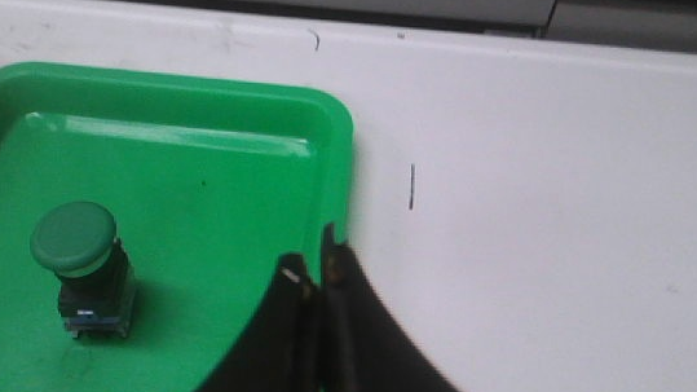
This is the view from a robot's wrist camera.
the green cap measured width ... 0.03 meters
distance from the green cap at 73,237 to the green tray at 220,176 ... 0.13 meters
